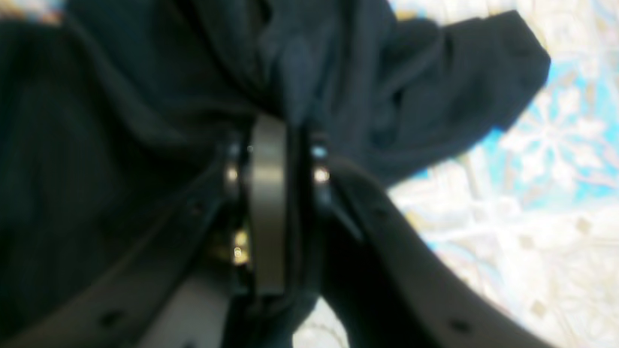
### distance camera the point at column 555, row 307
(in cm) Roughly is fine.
21

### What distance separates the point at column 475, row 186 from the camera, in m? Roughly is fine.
0.23

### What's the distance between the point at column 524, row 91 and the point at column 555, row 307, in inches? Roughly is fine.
4

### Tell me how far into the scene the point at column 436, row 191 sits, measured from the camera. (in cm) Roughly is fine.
23

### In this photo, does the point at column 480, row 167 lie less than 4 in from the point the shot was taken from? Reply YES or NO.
NO

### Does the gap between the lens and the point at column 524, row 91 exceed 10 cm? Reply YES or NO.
YES

